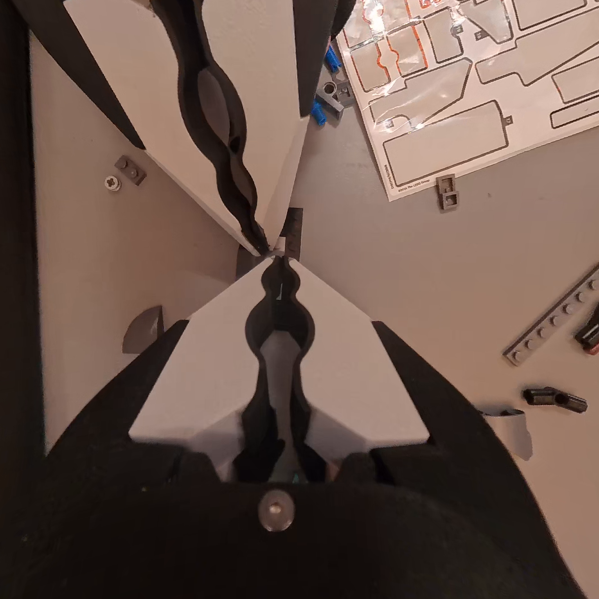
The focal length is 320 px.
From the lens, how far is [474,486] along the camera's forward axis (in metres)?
0.06

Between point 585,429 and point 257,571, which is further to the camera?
point 585,429

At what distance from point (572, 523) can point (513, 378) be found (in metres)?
0.07

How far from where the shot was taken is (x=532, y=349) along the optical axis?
0.16 m

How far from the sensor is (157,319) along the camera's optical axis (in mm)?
164

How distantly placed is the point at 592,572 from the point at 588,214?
174mm

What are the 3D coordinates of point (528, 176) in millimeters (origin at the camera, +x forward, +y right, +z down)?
(163, 112, -61)

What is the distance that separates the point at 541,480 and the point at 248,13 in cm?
22.8

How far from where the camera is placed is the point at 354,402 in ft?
0.24

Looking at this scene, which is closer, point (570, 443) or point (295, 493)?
point (295, 493)

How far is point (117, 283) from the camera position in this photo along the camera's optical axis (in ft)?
0.55

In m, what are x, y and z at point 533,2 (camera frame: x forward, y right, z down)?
(0.156, 0.111, -0.143)

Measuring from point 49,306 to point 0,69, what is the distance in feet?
0.42

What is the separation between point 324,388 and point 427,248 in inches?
4.60

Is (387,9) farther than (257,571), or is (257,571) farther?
(387,9)

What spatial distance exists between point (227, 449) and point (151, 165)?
6.25 inches

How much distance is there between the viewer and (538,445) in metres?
0.17

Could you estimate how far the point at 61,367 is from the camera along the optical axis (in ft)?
0.56

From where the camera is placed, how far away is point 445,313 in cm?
16.6

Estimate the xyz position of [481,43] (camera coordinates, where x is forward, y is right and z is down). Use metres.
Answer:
(0.158, 0.088, -0.126)

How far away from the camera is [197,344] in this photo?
0.09 m
